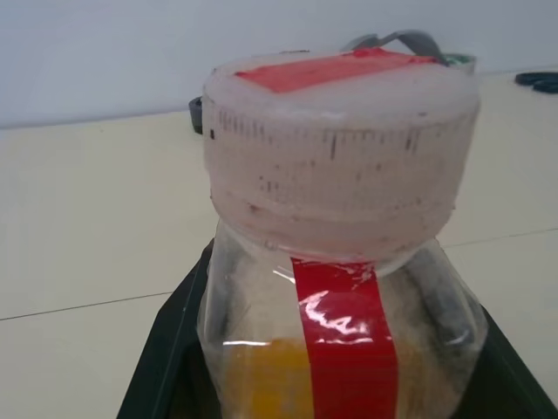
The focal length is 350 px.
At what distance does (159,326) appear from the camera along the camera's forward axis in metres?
0.065

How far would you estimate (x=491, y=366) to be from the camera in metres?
0.063

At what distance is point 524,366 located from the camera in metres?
0.063

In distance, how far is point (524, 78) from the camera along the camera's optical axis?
502mm

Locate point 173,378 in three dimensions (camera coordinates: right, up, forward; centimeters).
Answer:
(-1.7, -2.7, 5.6)

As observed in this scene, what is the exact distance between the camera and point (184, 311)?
2.67 inches

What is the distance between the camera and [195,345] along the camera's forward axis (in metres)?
0.062

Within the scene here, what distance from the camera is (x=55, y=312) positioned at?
8.76 inches

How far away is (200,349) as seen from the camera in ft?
0.204

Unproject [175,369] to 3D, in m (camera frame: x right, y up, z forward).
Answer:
(-0.017, -0.027, 0.058)

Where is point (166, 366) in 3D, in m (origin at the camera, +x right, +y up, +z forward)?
(-0.019, -0.026, 0.058)

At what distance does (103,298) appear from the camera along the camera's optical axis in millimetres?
230
